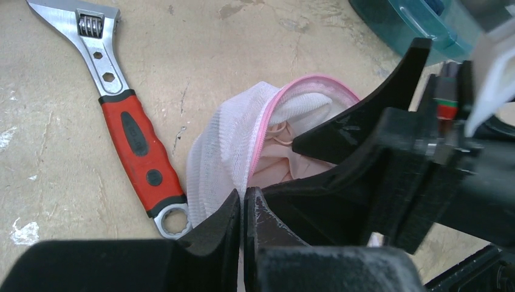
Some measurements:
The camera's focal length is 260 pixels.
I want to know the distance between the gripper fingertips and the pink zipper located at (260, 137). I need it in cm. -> 3.2 centimeters
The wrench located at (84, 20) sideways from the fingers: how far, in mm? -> left 142 millimeters
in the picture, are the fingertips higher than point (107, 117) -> no
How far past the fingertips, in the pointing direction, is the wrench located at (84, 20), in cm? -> 14.5 centimeters
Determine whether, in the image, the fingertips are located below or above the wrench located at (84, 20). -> below
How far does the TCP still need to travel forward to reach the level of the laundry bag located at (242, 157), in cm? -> 1.4 centimeters
